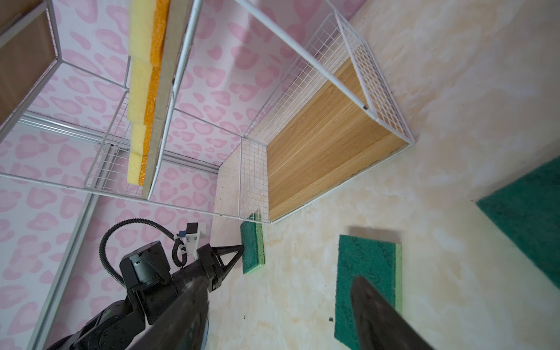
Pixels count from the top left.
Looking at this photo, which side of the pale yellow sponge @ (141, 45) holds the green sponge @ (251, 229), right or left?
Right.
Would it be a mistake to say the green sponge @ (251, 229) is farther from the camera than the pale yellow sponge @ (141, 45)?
No.
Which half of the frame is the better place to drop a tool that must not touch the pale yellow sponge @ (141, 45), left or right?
Right.
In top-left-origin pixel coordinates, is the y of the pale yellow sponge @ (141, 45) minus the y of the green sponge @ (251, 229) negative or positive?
Negative.
